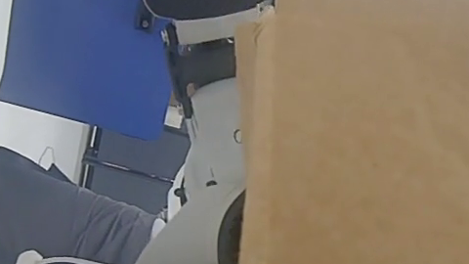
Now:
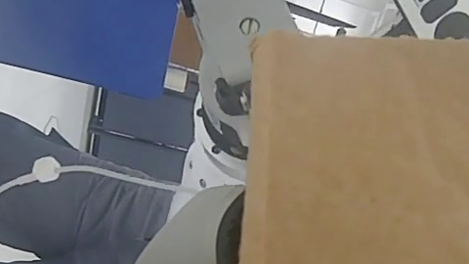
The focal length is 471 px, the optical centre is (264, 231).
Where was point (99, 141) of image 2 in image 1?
[92, 173]
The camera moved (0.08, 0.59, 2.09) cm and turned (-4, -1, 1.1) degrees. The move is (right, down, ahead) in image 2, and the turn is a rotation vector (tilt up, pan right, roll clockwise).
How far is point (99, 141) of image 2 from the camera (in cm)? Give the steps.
Match in image 1: (92, 173)
Lens distortion: small
Without the rotation = (92, 173) rotated by (4, 1, -1.1) degrees = (98, 143)
Shift in y = 143 − 141 = 2 px, too small to triangulate
Depth by eye ≈ 405.3 cm
